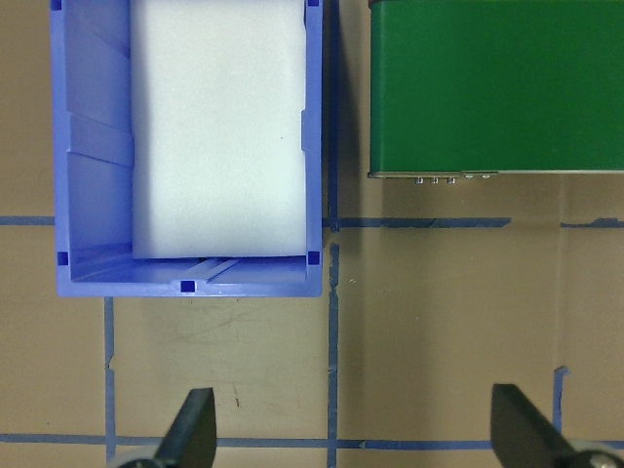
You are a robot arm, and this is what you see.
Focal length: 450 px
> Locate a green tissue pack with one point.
I'd need a view that shows the green tissue pack, and this one doesn't.
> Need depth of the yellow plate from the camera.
The camera can't see the yellow plate from here.
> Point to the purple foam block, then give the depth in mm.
I can't tell, because I don't see any purple foam block.
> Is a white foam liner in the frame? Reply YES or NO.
YES
